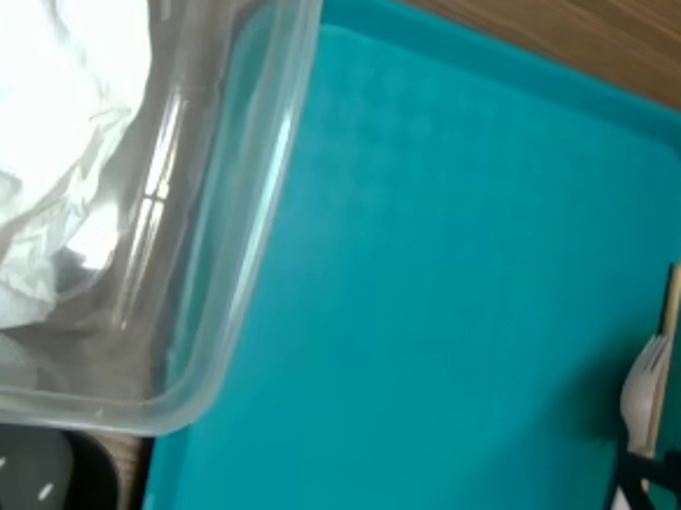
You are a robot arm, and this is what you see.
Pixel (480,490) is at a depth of thirty-eight centimetres.
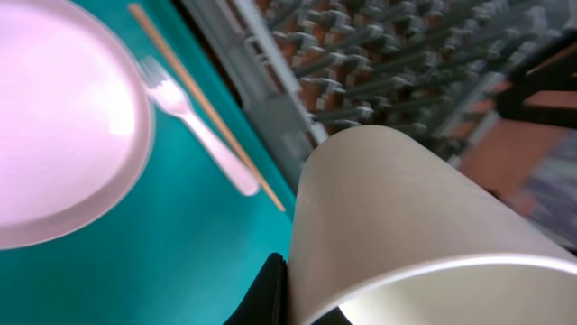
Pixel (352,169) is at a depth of ten centimetres.
